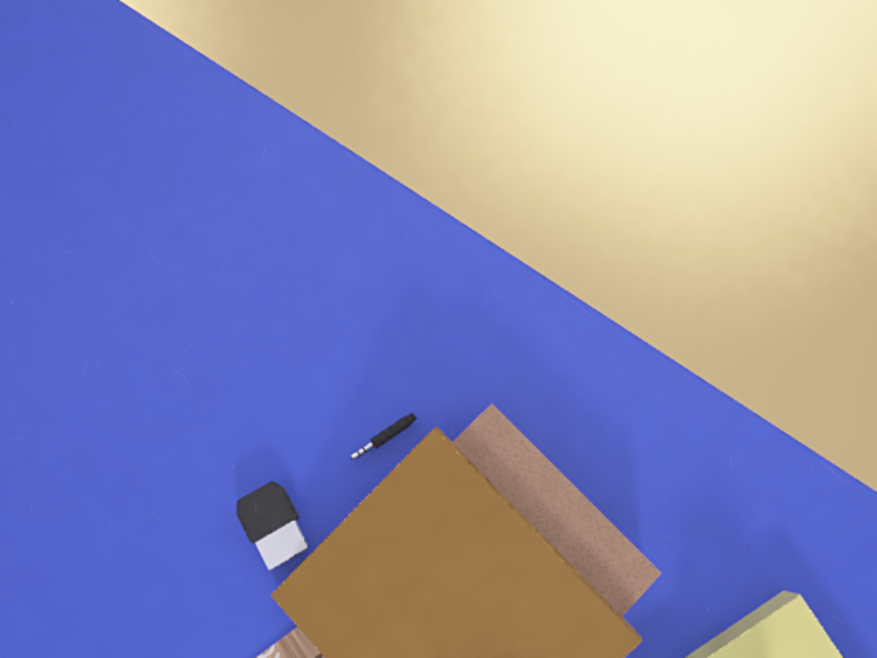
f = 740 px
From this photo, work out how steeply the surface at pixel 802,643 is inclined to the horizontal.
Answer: approx. 0°
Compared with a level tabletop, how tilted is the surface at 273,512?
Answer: approx. 0°
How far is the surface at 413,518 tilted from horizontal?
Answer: approx. 17°
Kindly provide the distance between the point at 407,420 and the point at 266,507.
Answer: approx. 0.088 m
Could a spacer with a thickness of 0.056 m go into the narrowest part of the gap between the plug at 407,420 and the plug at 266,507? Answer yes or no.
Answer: no
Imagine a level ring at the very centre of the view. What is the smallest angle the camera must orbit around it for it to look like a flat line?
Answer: approx. 76°
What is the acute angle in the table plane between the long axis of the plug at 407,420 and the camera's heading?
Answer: approx. 54°
